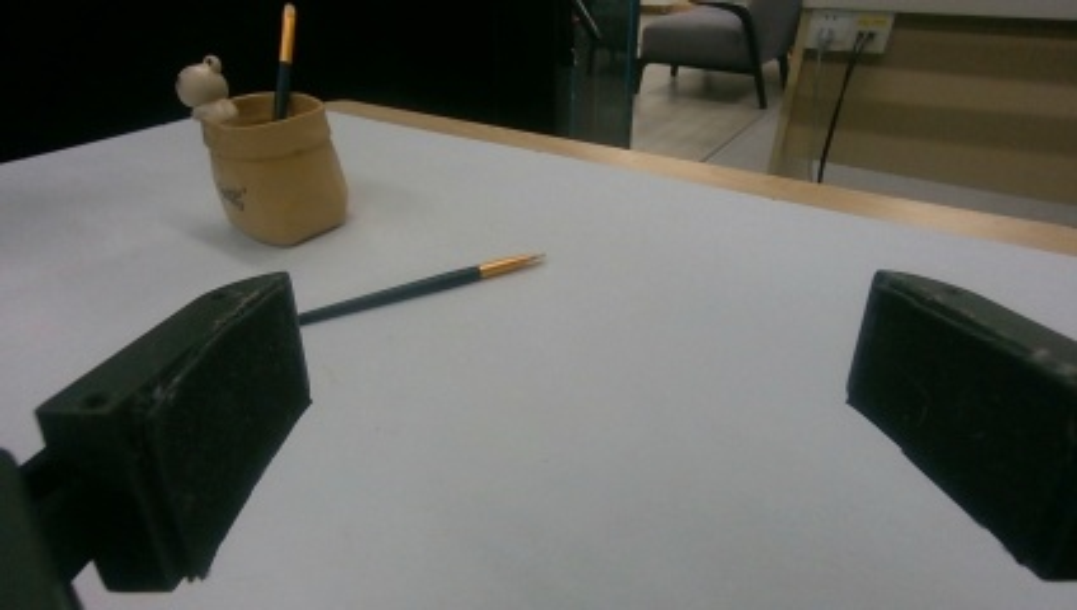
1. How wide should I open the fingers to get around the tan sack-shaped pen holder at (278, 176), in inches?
2.8 in
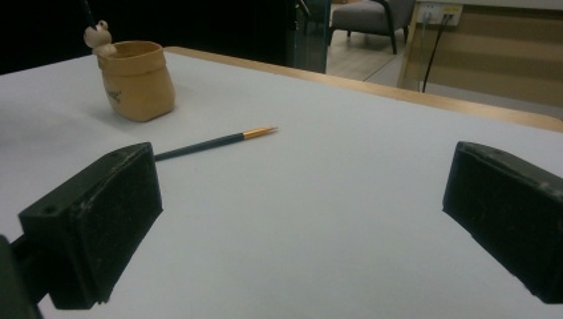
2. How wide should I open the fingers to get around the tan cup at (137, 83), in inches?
2.9 in
